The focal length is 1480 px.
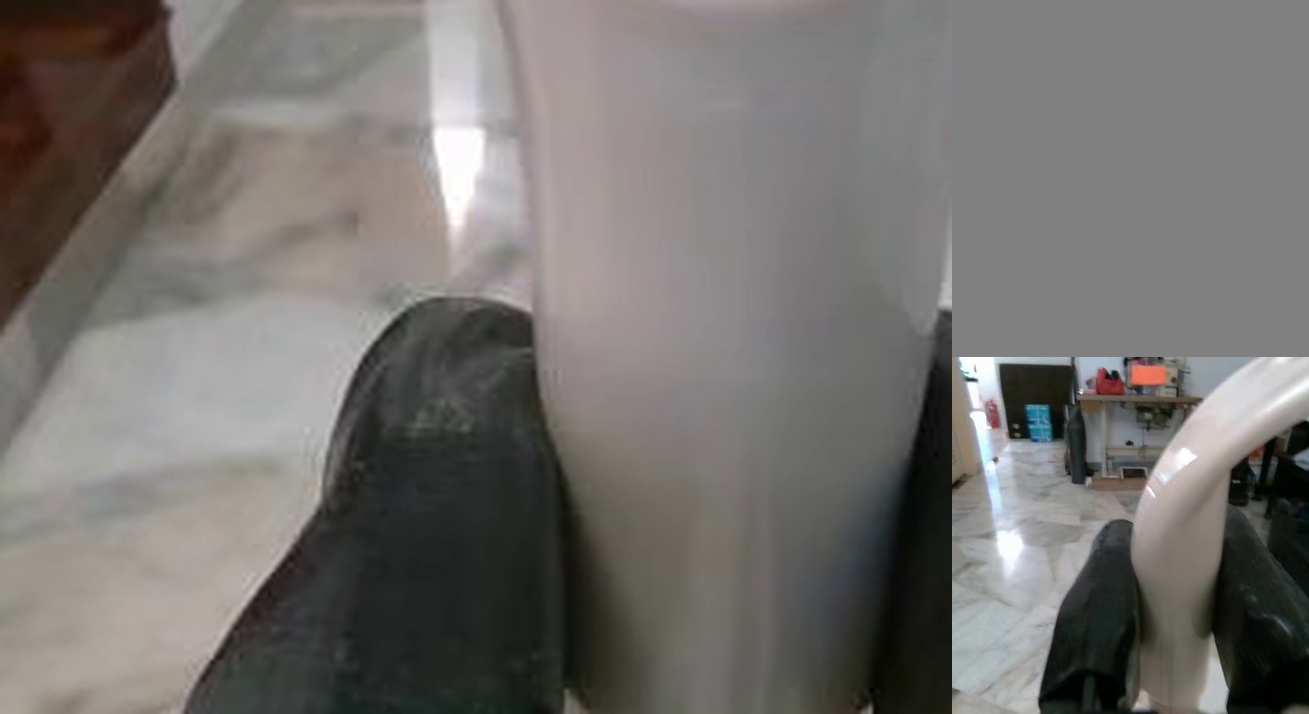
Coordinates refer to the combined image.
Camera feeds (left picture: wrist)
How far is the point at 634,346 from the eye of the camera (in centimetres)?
7.1

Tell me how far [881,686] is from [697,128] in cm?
4.2

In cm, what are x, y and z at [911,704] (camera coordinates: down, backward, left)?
(1.9, -8.0, -2.4)

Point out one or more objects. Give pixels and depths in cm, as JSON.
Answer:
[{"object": "broom handle", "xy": [736, 284], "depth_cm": 6.6}]

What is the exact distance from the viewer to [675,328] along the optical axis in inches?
2.71

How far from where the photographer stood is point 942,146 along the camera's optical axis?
0.066m

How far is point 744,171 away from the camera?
2.48 inches

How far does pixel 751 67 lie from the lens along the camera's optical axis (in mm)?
60

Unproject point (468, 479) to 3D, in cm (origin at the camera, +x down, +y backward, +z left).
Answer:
(0.6, -7.3, 0.0)

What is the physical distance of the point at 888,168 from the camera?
64 millimetres

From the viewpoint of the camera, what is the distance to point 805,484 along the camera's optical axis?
2.94 inches

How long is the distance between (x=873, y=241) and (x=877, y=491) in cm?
1.7

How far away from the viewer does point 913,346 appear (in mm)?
73
